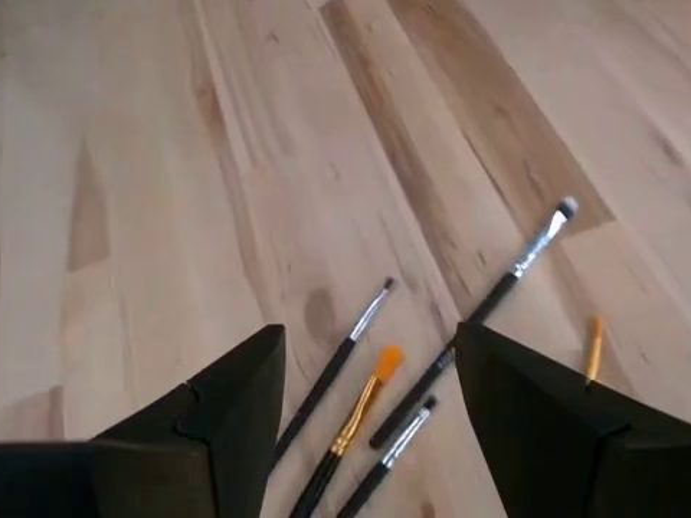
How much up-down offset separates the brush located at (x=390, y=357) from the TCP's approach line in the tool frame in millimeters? Down by 69 mm.
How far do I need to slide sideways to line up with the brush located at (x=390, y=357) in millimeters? Right by 16 mm.
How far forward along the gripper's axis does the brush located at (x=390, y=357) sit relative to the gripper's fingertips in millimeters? 100 mm.
